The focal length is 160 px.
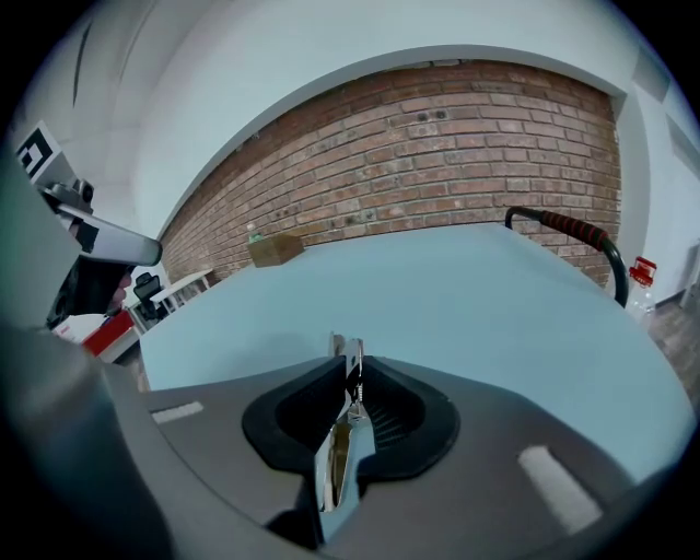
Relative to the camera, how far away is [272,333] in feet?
0.835

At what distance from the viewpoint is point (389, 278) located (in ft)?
1.078

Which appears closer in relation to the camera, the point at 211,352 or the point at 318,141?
the point at 211,352

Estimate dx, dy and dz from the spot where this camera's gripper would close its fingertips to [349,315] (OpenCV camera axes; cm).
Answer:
(0.4, 0.9, 14.7)

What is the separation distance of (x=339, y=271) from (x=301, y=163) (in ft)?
1.965

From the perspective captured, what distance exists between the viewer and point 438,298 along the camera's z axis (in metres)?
0.234

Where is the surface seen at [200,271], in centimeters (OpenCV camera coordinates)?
(-161.7, -4.5, 140.0)

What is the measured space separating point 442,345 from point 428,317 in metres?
0.049

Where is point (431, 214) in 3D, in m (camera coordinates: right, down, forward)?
(0.320, -0.244, 0.596)

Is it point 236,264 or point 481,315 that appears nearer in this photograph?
point 481,315

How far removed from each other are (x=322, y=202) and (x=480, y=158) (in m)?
0.686

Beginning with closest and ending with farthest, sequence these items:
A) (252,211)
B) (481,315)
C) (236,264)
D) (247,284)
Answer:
(481,315) < (247,284) < (252,211) < (236,264)

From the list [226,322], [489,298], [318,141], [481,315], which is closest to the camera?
[481,315]

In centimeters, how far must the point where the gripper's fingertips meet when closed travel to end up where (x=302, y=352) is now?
12.3

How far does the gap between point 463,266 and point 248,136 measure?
1064 mm

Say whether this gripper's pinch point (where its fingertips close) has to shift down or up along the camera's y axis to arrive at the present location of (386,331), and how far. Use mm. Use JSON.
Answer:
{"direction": "down", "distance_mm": 20}

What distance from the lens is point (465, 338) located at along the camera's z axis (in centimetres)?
15.8

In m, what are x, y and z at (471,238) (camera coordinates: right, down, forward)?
(0.350, -0.107, 0.409)

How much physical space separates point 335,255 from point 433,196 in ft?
1.457

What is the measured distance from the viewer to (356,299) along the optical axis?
291 millimetres

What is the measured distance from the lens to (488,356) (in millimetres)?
129

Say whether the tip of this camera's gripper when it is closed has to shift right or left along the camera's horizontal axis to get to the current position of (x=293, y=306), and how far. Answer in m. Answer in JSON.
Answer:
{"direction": "left", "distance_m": 0.110}

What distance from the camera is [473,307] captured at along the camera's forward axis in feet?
0.634

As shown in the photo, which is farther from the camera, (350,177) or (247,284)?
(350,177)

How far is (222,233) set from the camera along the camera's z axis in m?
1.045

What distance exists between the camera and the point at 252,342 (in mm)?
241

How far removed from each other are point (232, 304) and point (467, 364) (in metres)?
0.527
